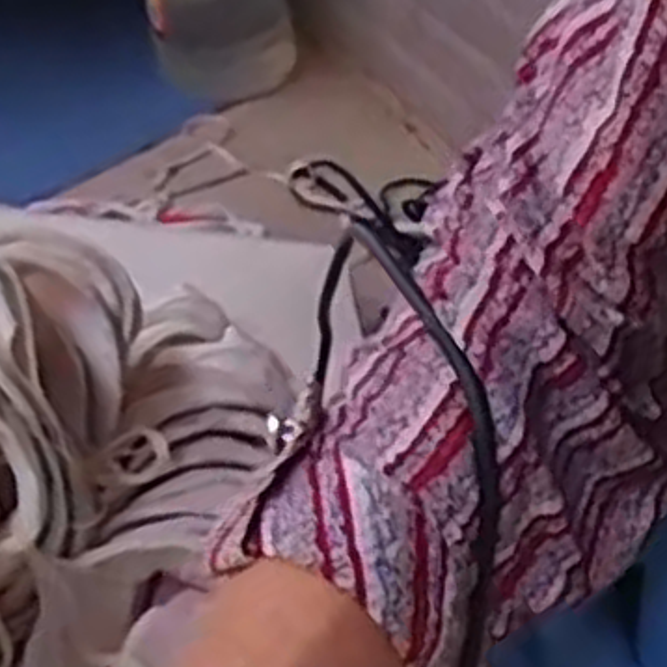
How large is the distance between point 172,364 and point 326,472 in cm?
59.2

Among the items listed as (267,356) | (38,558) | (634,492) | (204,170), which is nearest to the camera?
(634,492)

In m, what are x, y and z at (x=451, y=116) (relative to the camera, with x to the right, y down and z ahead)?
(0.116, -0.214, 1.252)

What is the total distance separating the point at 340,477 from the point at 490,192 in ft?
0.288

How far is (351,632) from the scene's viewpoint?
28.8cm

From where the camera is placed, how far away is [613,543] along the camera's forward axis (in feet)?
1.179

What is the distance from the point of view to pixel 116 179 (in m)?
1.391

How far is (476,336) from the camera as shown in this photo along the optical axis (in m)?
0.322

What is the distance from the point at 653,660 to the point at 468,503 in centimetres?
9.4

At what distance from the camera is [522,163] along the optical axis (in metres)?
0.326

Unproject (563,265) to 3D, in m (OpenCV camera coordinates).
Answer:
(0.059, -0.018, 0.326)

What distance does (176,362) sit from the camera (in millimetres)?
896

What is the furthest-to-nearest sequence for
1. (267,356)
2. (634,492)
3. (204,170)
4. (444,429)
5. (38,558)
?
(204,170), (267,356), (38,558), (634,492), (444,429)

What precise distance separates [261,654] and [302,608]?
0.045 feet

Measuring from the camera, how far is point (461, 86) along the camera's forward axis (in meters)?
1.231

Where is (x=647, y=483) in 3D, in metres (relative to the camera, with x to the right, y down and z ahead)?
(0.091, 0.043, 0.365)

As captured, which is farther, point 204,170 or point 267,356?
point 204,170

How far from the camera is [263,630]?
11.35 inches

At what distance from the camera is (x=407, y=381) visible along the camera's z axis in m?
0.325

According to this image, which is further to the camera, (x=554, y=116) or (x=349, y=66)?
(x=349, y=66)

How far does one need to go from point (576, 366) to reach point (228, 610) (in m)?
0.108

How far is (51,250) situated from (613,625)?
492 mm

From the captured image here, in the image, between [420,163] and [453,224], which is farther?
[420,163]
